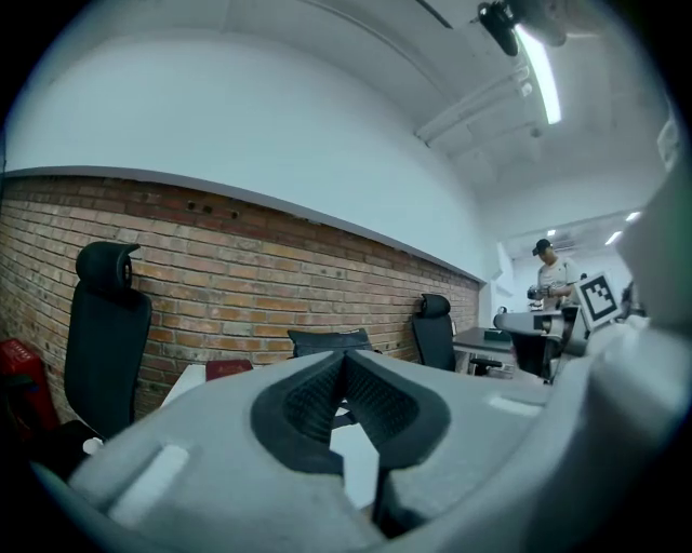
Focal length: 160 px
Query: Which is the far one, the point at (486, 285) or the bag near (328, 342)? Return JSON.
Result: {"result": "point at (486, 285)"}
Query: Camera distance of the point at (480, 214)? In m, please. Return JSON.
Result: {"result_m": 2.26}
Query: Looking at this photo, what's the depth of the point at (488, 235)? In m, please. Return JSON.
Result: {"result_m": 2.17}
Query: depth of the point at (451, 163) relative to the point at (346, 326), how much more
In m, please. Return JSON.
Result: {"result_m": 0.95}
